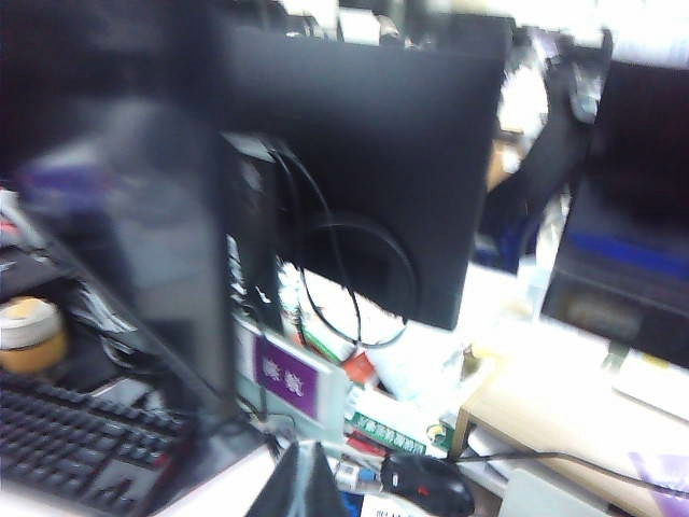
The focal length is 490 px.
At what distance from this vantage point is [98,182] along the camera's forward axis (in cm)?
42.8

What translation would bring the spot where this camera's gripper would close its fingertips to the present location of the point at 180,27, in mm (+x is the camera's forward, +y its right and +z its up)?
(185, -88, 168)

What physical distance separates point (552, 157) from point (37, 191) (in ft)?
4.766

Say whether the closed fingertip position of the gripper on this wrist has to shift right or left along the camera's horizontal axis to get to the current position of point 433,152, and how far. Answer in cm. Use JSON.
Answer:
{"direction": "right", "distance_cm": 9.7}

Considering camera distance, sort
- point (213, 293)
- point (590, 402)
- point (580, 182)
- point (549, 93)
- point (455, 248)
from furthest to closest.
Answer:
1. point (549, 93)
2. point (590, 402)
3. point (455, 248)
4. point (580, 182)
5. point (213, 293)

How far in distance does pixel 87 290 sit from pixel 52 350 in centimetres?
17.7

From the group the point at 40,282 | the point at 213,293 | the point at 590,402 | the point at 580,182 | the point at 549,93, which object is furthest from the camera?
the point at 549,93

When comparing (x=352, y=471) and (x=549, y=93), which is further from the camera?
(x=549, y=93)

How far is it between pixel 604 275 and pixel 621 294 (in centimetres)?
2.6

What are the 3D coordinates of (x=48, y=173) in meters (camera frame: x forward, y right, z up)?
(0.520, -0.319, 0.088)

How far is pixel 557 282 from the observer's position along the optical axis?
0.556 m

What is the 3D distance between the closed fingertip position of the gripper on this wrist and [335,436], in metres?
0.551

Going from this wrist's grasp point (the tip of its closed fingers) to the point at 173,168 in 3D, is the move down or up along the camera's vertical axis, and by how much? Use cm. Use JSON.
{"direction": "up", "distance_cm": 9.6}

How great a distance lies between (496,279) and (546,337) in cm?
34.0

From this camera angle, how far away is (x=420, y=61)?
1.626 ft

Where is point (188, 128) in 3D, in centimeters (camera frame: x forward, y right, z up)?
(30.1, -9.9, 7.9)

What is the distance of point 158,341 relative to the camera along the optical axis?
0.426 meters

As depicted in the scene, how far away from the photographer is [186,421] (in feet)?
2.052

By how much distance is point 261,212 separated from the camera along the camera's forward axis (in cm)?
60.7

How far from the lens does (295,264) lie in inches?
26.08

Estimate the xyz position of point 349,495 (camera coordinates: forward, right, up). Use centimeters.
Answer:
(58.5, -0.2, -28.4)

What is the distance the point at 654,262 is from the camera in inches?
19.19

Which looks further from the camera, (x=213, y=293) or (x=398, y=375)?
(x=398, y=375)

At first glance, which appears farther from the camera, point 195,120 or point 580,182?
point 580,182

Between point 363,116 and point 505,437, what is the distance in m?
0.390

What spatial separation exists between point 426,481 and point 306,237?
0.331m

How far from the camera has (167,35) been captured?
29.1cm
